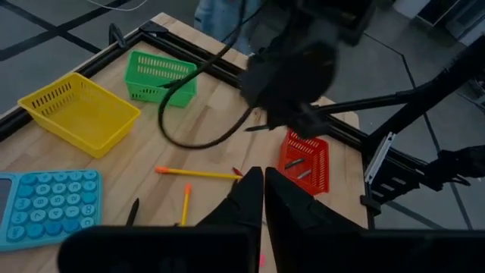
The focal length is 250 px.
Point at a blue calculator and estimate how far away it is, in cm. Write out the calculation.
Position in the image: (51, 205)
Edge pixels: (49, 171), (52, 243)
Span in pixels = √((52 - 49)² + (243 - 171)²) = 72 px
Physical span ≈ 10.7 cm
Distance = focal length · physical span / span in pixels = 250 · 10.7 / 72 = 37.2 cm
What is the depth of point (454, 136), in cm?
315.2
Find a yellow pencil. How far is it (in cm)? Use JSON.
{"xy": [162, 170], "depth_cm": 46.4}
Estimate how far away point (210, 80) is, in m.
0.689
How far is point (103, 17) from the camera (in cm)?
205.1
